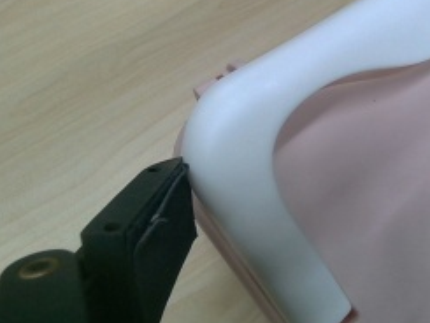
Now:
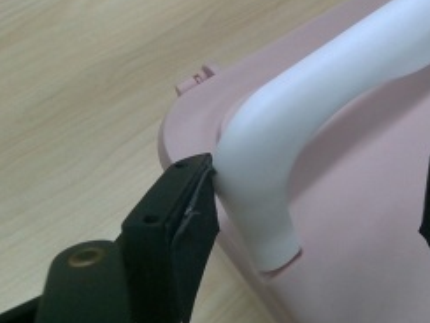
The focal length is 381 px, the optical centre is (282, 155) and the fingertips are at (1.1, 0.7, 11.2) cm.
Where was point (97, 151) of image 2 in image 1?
[100, 150]
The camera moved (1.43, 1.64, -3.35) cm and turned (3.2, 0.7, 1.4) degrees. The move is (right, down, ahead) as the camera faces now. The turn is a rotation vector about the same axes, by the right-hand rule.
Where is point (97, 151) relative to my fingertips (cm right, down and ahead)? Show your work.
Same point in image 1: (100, 150)
Lens distortion: small
Corrected for the turn = (100, 150) rotated by (-3.2, -0.7, -1.4) degrees = (94, 176)
Shift in y = 176 − 151 = 25 px
Pixels from centre = 176 − 155 = 21 px
Depth = (focal length × move down − pixels from centre × move ahead) / shift = (381 × 1.64 − 21 × (-3.35)) / 25 = (624.84 − (-70.35)) / 25 = 695.19 / 25 = 27.8 cm
Right of the camera = (x − centre x) × depth / focal length = (97 − 282) × 27.8 / 381 = -13.5 cm
Down from the camera = (y − centre y) × depth / focal length = (151 − 155) × 27.8 / 381 = -0.3 cm
Offset = (right, down, depth) − fingertips = (-13.5, -0.3, 27.8) − (1.1, 0.7, 11.2) = (-14.6, -1.0, 16.6) cm
Between the fingers? no
